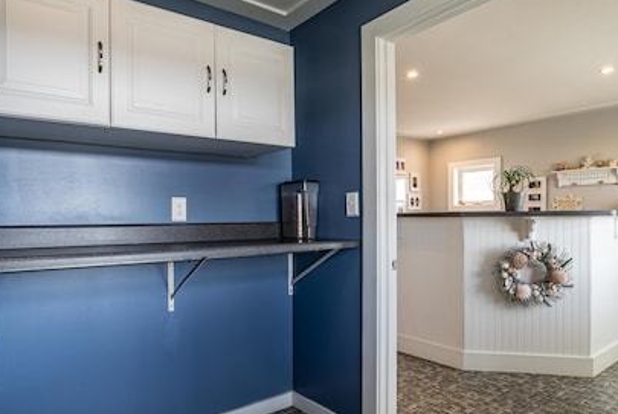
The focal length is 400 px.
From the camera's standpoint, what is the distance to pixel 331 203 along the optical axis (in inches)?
87.5

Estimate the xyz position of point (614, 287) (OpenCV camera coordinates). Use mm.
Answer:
(2242, 617, 3379)

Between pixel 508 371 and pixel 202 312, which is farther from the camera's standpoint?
pixel 508 371

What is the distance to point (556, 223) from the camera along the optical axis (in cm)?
315

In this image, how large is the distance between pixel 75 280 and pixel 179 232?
0.52 m

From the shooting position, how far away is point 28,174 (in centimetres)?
148

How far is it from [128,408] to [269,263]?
40.5 inches

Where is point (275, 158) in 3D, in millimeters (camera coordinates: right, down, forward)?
(-220, -291, 2388)

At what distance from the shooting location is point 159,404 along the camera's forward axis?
5.94ft

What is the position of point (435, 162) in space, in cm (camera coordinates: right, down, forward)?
(209, -75, 728)

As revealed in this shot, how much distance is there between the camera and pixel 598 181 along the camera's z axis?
5.50m

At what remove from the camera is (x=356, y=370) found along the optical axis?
6.72 feet

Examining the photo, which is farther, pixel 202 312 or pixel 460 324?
pixel 460 324

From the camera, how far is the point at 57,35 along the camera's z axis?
1.30 m

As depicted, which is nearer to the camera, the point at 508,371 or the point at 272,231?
the point at 272,231

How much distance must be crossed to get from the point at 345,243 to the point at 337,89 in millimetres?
826

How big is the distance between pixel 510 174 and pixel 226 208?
2.26 meters

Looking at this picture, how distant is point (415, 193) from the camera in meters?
7.14

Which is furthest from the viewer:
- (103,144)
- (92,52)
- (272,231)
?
(272,231)

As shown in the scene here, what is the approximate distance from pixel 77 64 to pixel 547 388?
331cm

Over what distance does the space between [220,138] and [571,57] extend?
326cm

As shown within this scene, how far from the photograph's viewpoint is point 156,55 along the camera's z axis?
1.55m

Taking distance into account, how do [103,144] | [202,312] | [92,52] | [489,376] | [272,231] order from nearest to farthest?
[92,52], [103,144], [202,312], [272,231], [489,376]
